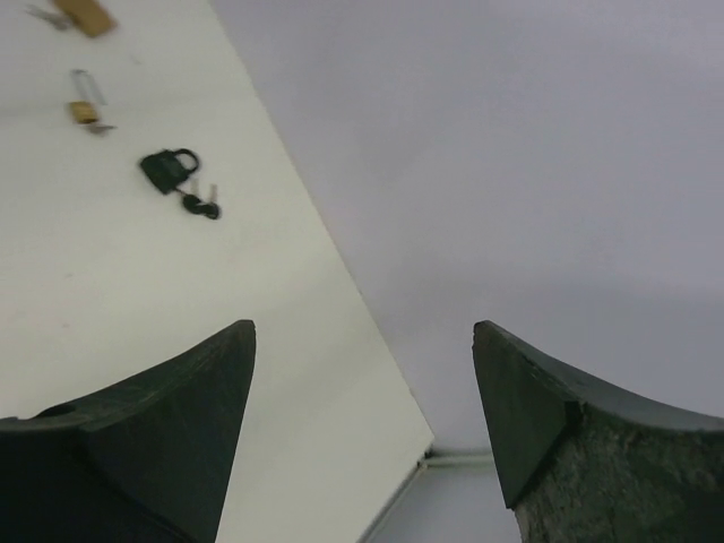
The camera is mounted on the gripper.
The black padlock at x=164, y=170 measures 5 cm across.
